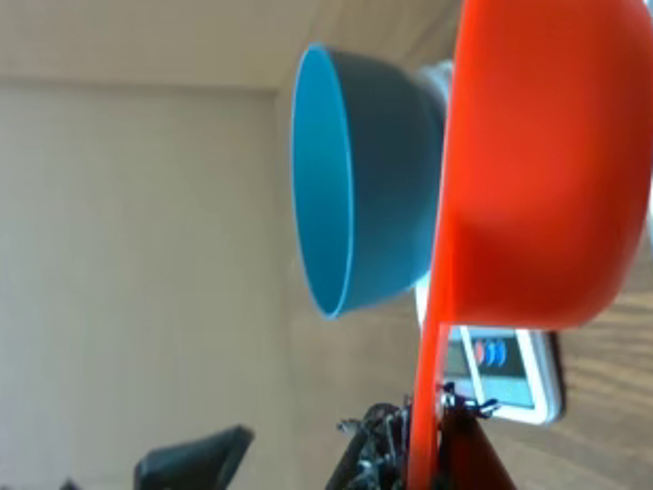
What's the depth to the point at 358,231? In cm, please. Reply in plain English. Maybe 35.3 centimetres.
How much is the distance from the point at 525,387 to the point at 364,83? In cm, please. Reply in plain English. Straight line: 18.4 centimetres.
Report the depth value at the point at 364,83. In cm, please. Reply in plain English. Roughly 36.3 centimetres from the viewpoint.
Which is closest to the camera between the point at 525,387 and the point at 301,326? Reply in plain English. The point at 525,387 is nearer.
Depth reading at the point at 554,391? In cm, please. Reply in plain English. Close to 35.0 centimetres.
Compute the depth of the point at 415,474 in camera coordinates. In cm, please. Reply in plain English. It's 7.4 centimetres away.
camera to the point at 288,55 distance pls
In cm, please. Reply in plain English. 100.9 centimetres or so.
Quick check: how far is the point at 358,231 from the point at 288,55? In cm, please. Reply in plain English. I get 71.3 centimetres.
